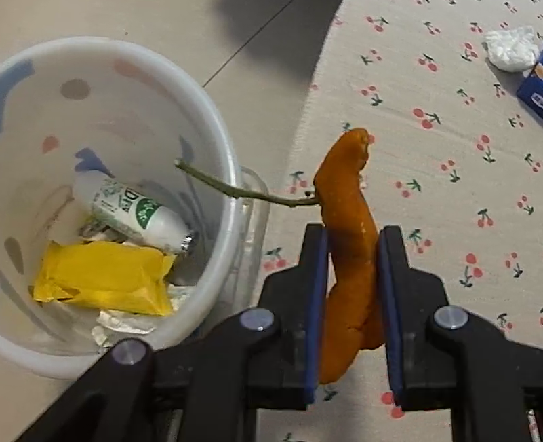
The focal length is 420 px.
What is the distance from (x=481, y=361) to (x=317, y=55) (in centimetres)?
62.6

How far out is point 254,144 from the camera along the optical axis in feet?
1.824

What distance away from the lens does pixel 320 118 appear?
0.703 ft

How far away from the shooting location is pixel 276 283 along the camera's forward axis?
0.096 m

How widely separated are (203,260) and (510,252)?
22.2 centimetres

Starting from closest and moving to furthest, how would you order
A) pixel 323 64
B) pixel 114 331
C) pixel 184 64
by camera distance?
pixel 323 64 < pixel 114 331 < pixel 184 64

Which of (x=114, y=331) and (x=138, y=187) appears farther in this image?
(x=138, y=187)

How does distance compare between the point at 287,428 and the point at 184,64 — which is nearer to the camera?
the point at 287,428

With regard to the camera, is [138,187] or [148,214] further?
[138,187]

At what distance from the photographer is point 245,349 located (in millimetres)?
76

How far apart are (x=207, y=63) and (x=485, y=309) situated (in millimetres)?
530

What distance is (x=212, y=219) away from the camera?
0.282 metres

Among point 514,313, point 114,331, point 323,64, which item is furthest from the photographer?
point 114,331

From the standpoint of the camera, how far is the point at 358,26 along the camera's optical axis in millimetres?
241

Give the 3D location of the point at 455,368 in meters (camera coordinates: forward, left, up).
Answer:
(0.069, -0.032, -0.029)

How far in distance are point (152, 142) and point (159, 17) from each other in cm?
42.2

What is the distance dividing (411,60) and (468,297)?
0.149 meters

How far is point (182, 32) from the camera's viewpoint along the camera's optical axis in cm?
60.3

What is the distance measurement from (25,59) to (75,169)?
13.9 centimetres

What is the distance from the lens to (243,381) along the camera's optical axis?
2.72 inches

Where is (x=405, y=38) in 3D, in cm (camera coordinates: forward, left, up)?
(24.3, -8.6, 11.8)

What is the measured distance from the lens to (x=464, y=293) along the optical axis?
0.191 m

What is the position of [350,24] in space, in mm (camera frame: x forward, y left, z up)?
(240, -48, 124)
